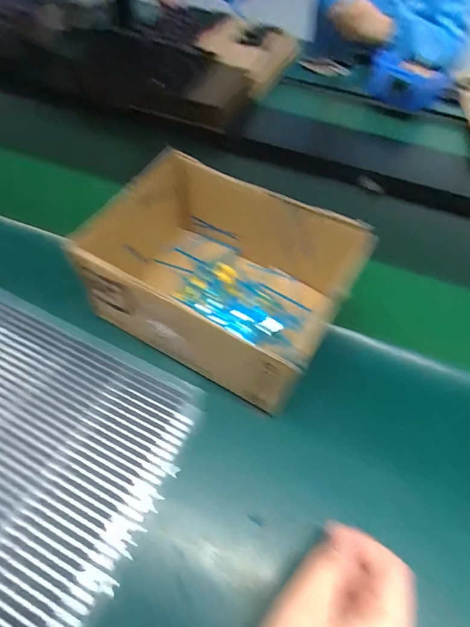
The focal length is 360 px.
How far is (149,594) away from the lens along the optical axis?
254mm

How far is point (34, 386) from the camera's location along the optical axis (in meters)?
0.320

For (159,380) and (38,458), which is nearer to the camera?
(38,458)

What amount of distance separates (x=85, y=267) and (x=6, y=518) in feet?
0.612

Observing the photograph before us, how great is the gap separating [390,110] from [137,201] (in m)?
0.747

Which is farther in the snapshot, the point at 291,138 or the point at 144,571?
the point at 291,138

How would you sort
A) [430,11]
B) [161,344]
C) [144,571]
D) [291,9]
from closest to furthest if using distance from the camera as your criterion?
[144,571] < [161,344] < [430,11] < [291,9]

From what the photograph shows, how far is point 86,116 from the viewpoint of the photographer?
0.744 meters

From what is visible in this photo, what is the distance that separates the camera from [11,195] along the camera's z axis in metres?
0.600

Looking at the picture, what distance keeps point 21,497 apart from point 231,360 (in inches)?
7.20

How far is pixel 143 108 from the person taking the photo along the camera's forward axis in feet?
2.177

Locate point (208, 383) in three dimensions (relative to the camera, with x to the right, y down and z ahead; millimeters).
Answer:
(-24, 63, 327)

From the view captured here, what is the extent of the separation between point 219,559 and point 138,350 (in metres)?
0.183

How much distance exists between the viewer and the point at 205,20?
91.3cm

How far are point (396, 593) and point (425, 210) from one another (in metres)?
0.571

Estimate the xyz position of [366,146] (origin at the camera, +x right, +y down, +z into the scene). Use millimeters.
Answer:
(240, -305, 663)

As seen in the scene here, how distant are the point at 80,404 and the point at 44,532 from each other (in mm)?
94

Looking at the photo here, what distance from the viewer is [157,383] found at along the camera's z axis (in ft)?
1.074

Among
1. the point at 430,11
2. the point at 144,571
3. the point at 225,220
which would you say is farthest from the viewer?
the point at 430,11

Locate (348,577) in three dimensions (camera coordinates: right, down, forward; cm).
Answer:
(6.3, 14.7, 20.3)

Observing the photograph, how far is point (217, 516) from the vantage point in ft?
0.917

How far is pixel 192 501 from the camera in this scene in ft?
0.919
